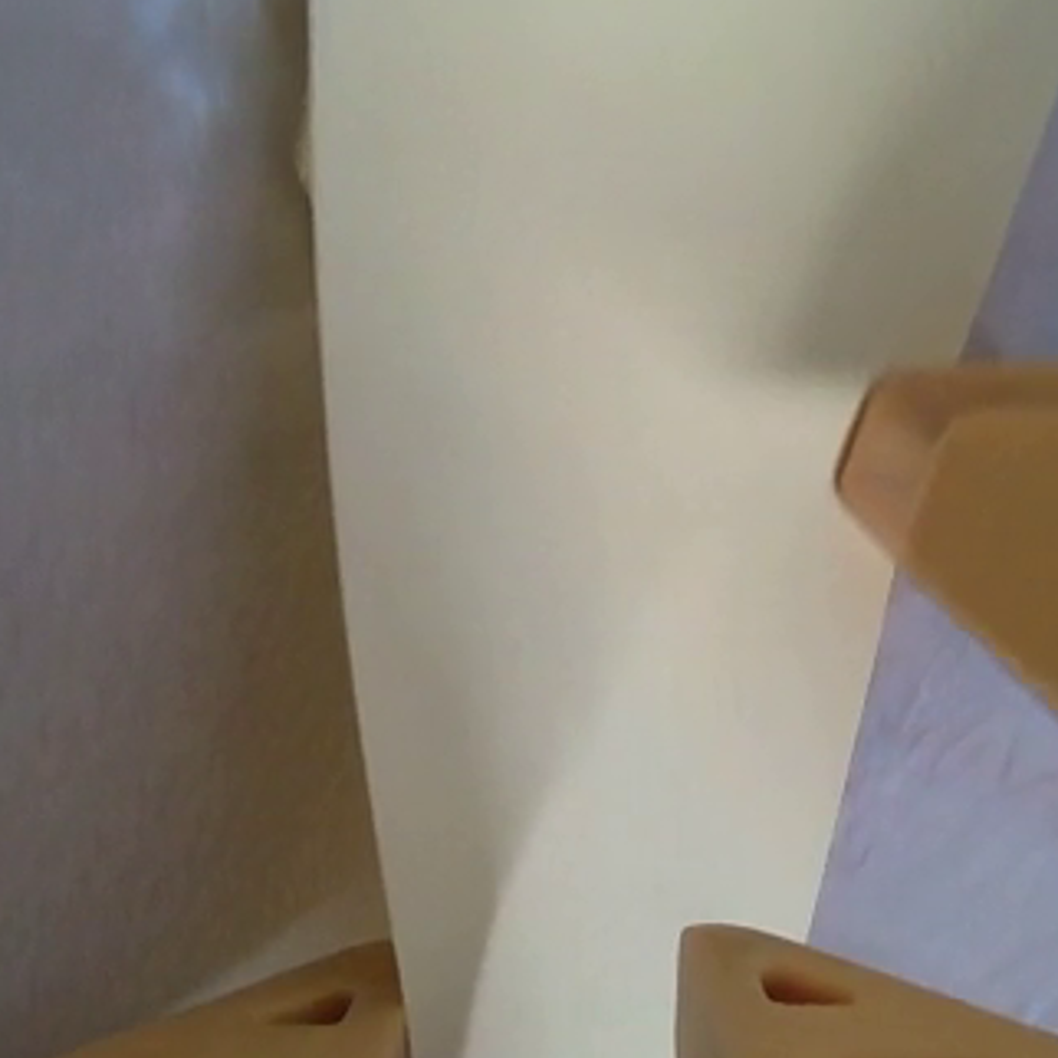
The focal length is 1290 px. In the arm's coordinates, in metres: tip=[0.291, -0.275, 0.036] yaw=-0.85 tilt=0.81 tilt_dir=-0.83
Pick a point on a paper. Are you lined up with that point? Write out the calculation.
Paper: pixel (648, 231)
Where the gripper would land if lowered straight down: (379, 865)
Gap right in the image ≈ 0.031 m
Gap up in the image ≈ 0.047 m
Image right, in the arm's axes = (cos(yaw), sin(yaw)) = (cos(-0.85), sin(-0.85)) = (0.660, -0.751)
Image up, in the arm's axes = (-sin(yaw), cos(yaw)) = (0.751, 0.660)
Move = gap right · image right + gap up · image up = 0.031 · (0.660, -0.751) + 0.047 · (0.751, 0.660) = (0.056, 0.008) m
Goal = tip + move = (0.291, -0.275) + (0.056, 0.008) = (0.347, -0.267) m
Length of the move = √(0.056² + 0.008²) = 0.057 m
Lined up (within 0.02 m)? 0.057 ≥ 0.02, so no
